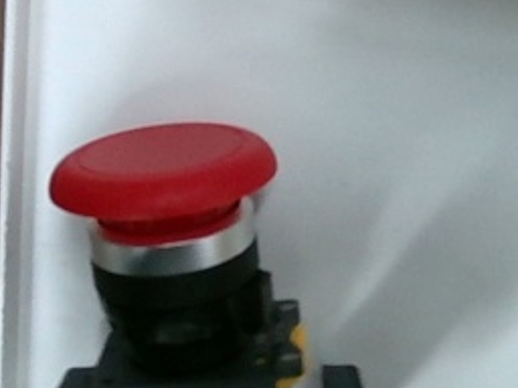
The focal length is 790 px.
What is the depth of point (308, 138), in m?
0.151
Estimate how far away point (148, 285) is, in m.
0.131
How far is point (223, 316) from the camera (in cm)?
13.5
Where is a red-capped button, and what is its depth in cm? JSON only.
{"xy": [162, 182], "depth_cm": 12.7}
